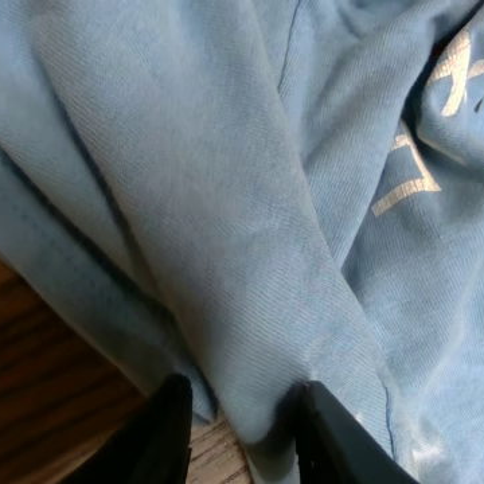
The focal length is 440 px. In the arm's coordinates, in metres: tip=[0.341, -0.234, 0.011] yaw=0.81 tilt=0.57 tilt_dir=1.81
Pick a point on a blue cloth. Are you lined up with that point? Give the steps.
Blue cloth: at (328, 190)
Spot straight below the gripper: (243, 397)
Error right in the picture ≈ 0.023 m
Error up in the picture ≈ 0.048 m
Picture right, in the arm's axes = (cos(yaw), sin(yaw)) = (cos(0.81), sin(0.81)) = (0.689, 0.724)
Picture up, in the arm's axes = (-sin(yaw), cos(yaw)) = (-0.724, 0.689)
Move = error right × picture right + error up × picture up = 0.023 × (0.689, 0.724) + 0.048 × (-0.724, 0.689) = (-0.019, 0.050) m
Goal = tip + move = (0.341, -0.234) + (-0.019, 0.050) = (0.322, -0.184) m
Distance to move = √((-0.019)² + 0.050²) = 0.053 m
Lined up (within 0.02 m)? 0.053 ≥ 0.02, so no
